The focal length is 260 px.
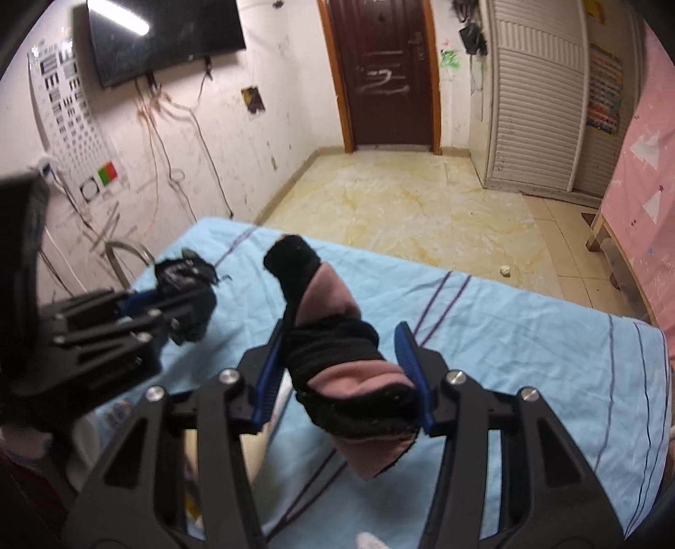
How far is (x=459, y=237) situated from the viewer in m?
1.318

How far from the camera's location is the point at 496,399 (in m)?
0.064

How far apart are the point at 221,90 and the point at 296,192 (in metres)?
0.988

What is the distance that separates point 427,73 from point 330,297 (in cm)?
233.3

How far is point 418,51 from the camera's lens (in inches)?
59.46

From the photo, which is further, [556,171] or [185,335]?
[556,171]

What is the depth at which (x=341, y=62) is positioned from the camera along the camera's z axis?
1741 mm

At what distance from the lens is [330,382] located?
0.083 metres

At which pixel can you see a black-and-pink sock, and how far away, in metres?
[338,351], 0.091 metres

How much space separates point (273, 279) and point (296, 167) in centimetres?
204.9

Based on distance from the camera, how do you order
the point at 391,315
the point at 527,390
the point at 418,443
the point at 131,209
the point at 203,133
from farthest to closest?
the point at 203,133 → the point at 131,209 → the point at 391,315 → the point at 418,443 → the point at 527,390

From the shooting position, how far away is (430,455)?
0.108 metres

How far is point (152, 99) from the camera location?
2.300 feet

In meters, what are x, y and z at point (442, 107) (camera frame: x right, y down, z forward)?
(0.861, -1.352, 1.803)

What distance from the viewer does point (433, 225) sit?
4.637ft

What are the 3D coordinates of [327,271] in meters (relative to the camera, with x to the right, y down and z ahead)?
(-0.005, 0.002, 0.098)

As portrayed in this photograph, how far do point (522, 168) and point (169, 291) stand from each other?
2.009 m
